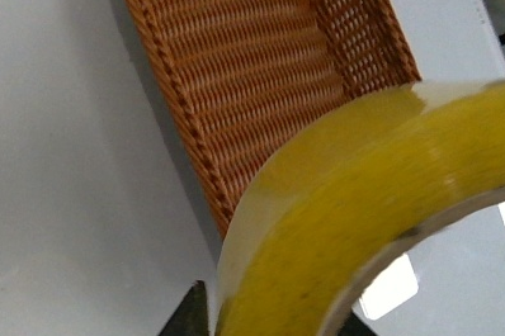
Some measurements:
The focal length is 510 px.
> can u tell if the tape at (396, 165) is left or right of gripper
right
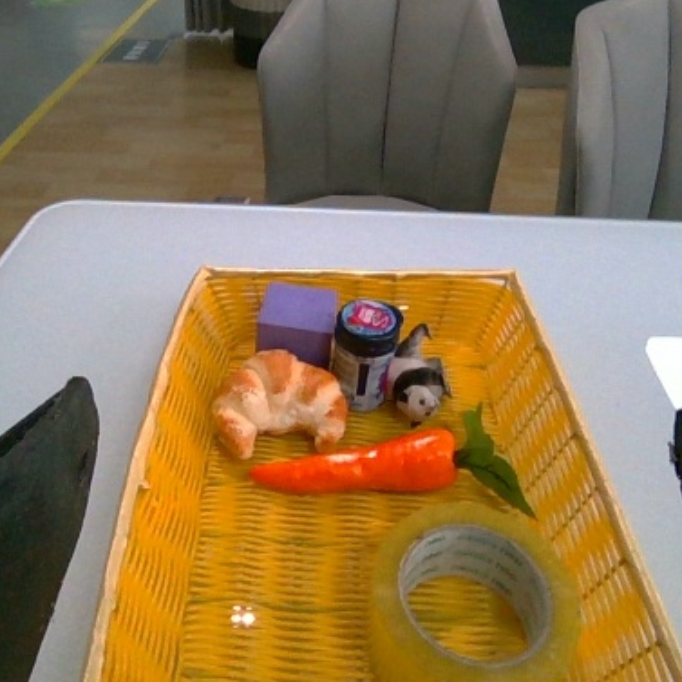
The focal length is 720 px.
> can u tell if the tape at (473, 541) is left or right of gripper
right
